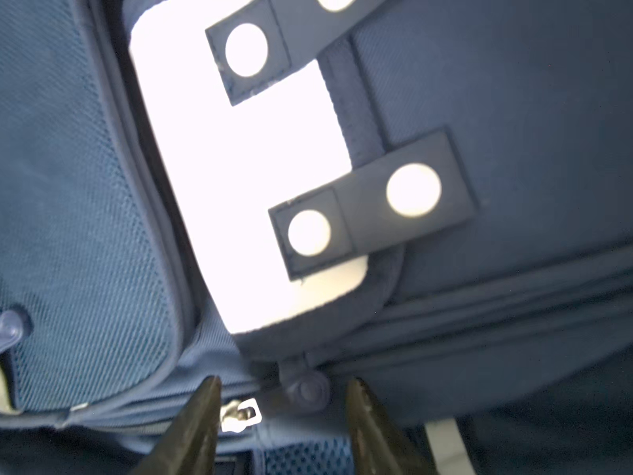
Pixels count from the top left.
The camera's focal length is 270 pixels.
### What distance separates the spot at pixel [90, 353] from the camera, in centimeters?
10.0 cm

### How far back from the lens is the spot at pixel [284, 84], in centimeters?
8.5 cm

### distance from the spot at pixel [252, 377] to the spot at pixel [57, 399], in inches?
3.5 in

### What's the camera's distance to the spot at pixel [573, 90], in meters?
0.081 m

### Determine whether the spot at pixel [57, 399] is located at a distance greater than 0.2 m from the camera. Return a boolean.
False

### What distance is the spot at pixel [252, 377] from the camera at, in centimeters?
10.1 cm

